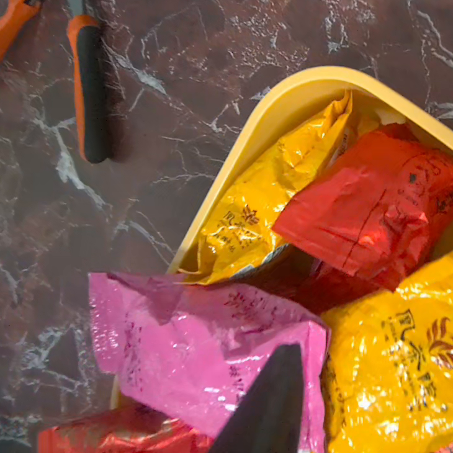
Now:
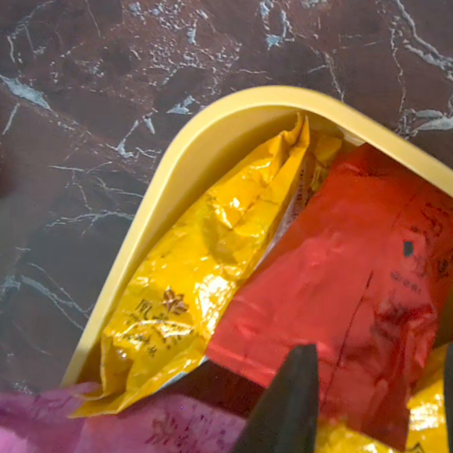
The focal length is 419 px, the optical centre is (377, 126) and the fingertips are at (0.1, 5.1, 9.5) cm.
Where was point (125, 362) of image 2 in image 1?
[213, 255]
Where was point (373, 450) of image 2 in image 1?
[377, 315]
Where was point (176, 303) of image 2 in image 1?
[251, 217]
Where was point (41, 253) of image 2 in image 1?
[147, 203]
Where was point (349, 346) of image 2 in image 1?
[365, 232]
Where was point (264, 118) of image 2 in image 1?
[321, 92]
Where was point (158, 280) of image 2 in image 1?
[240, 199]
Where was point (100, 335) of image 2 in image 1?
[198, 235]
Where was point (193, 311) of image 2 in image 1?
[262, 224]
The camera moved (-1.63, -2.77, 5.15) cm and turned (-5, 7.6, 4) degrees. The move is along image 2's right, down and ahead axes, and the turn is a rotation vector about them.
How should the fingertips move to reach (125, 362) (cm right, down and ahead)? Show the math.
Same point in image 1: (213, 255)
Lens distortion: small
Corrected for the turn = (213, 255) rotated by (5, -7.6, -4) degrees = (159, 236)
Parallax in y = 236 - 362 = -126 px
Pixels from centre = 236 - 126 = 110 px
Depth = (focal length * move down - pixels from centre * move ahead) / parallax = (419 * (-2.77) - 110 * 5.15) / (-126) = (-1160.63 - 566.5) / (-126) = -1727.13 / (-126) = 13.7 cm
Right of the camera: about -8.3 cm
Down from the camera: about 7.2 cm
Offset = (right, down, depth) - fingertips = (-8.3, 7.2, 13.7) - (0.1, 5.1, 9.5) = (-8.4, 2.1, 4.2) cm
Would the fingertips close on that exact spot? no
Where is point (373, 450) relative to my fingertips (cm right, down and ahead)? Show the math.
Same point in image 1: (377, 315)
Lens distortion: small
Corrected for the turn = (377, 315) rotated by (5, -7.6, -4) degrees = (334, 275)
Parallax in y = 275 - 450 = -175 px
Pixels from centre = 275 - 126 = 149 px
Depth = (focal length * move down - pixels from centre * move ahead) / parallax = (419 * (-2.77) - 149 * 5.15) / (-175) = (-1160.63 - 767.35) / (-175) = -1927.98 / (-175) = 11.0 cm
Right of the camera: about -0.1 cm
Down from the camera: about 7.9 cm
Offset = (right, down, depth) - fingertips = (-0.1, 7.9, 11.0) - (0.1, 5.1, 9.5) = (-0.2, 2.8, 1.5) cm
Would the fingertips close on that exact spot? no
